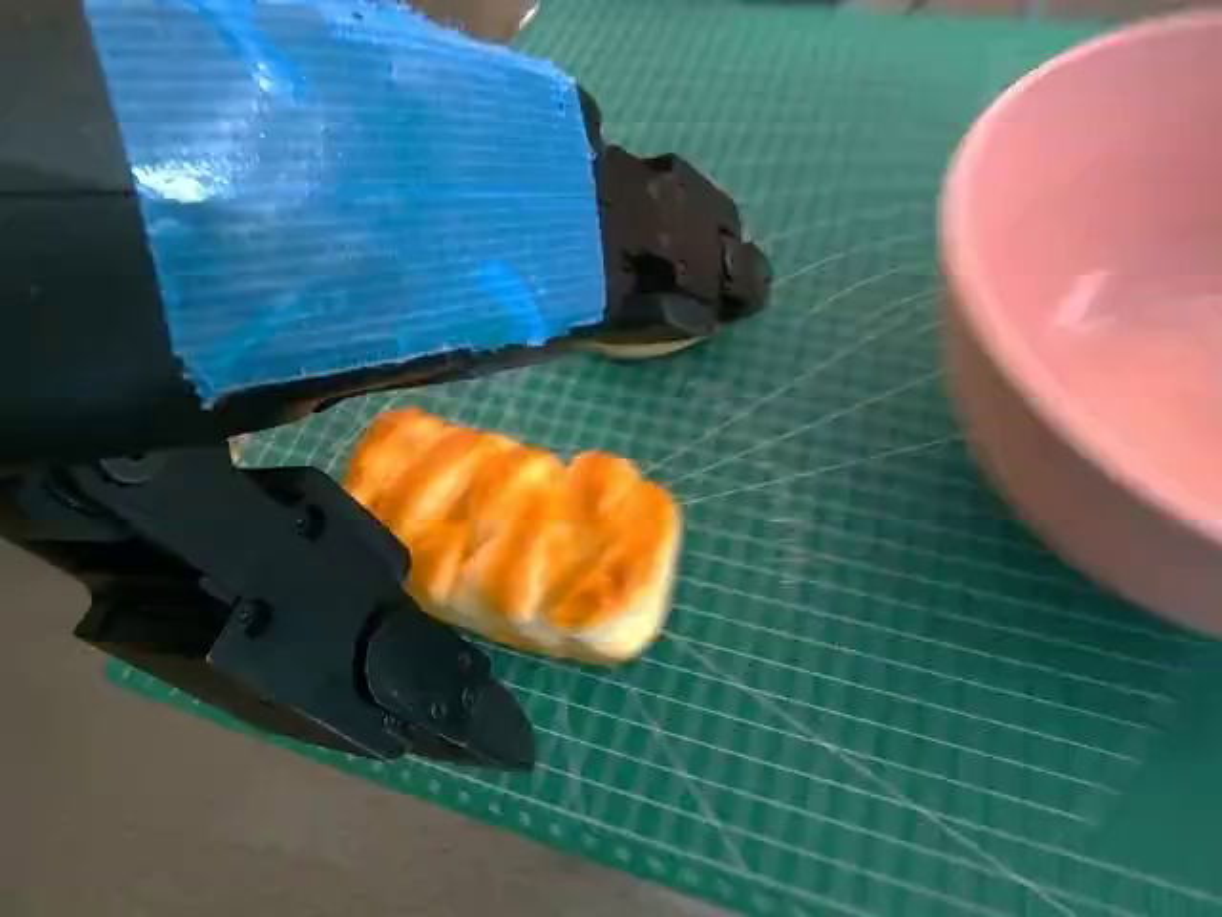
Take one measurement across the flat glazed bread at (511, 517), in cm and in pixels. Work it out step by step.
True size: about 5.8 cm
Opposite edges: (484, 636), (528, 446)
Size in pixels = sqrt((528 - 484)^2 + (636 - 446)^2) = 195 px
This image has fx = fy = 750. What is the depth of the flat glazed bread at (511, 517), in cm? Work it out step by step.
Distance = focal length * true size / size in pixels = 750 * 5.8 / 195 = 22.3 cm
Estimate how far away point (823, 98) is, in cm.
36.8
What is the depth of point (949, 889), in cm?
19.1
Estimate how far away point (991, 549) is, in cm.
23.8
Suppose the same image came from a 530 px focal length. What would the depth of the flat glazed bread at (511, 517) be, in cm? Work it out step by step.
Distance = focal length * true size / size in pixels = 530 * 5.8 / 195 = 15.8 cm
